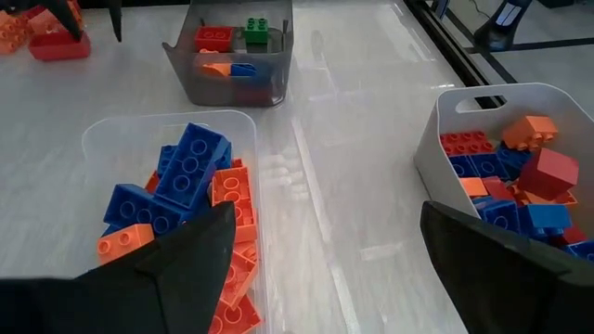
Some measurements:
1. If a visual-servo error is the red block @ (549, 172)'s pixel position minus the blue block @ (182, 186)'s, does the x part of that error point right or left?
right
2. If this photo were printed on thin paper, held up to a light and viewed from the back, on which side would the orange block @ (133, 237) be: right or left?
right
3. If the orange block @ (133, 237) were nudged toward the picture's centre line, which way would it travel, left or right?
right
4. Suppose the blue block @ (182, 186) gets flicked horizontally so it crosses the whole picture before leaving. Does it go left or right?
right
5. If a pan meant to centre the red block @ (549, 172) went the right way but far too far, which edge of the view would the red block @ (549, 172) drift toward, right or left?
left
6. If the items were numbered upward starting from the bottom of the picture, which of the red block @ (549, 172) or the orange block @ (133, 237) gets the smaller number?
the orange block
